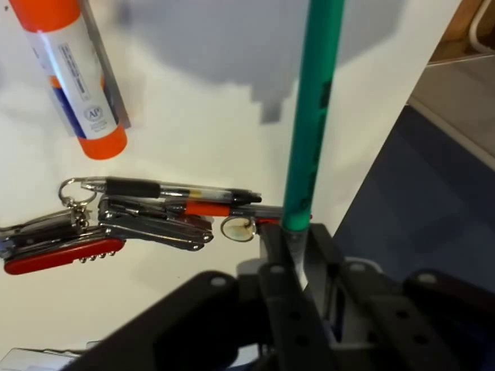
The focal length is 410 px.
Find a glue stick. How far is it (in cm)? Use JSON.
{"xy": [51, 18], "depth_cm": 17.4}
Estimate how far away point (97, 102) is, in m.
0.210
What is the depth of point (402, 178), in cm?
103.4
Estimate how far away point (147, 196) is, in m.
0.297
